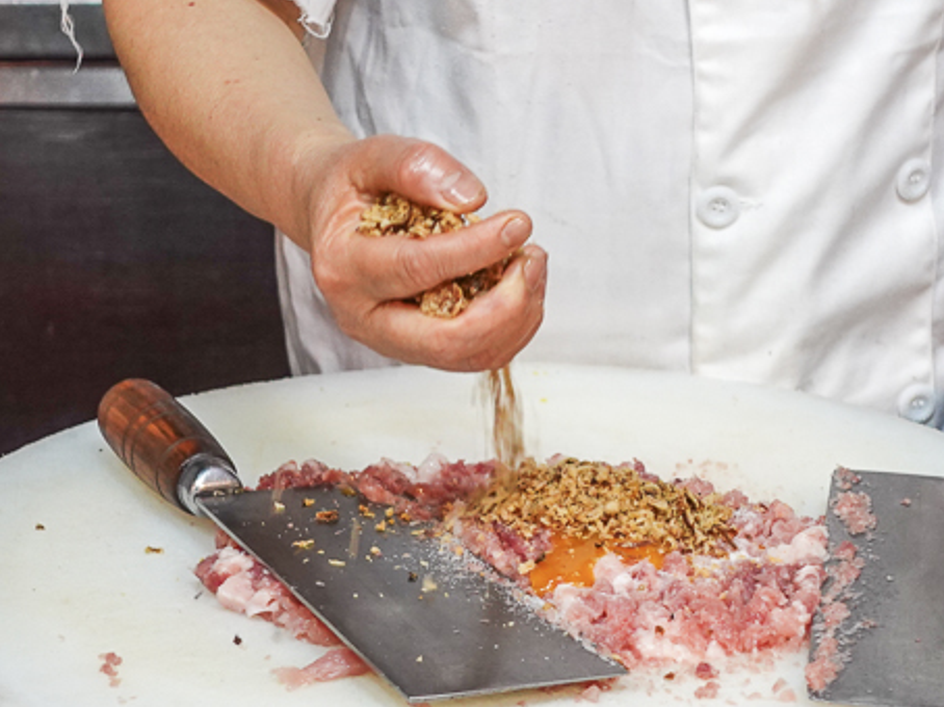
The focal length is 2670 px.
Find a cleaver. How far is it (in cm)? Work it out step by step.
Position in the image: (354, 566)
Endpoints: (100, 412), (620, 674)
Apparent span = sqrt((620 - 100)^2 + (674 - 412)^2) = 582 px
Actual span ≈ 26.0 cm
Depth = focal length * actual span / apparent span = 2670 * 26.0 / 582 = 119.3 cm
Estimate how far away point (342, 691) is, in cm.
113.4
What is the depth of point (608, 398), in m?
1.41
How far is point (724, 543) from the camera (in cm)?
125.2
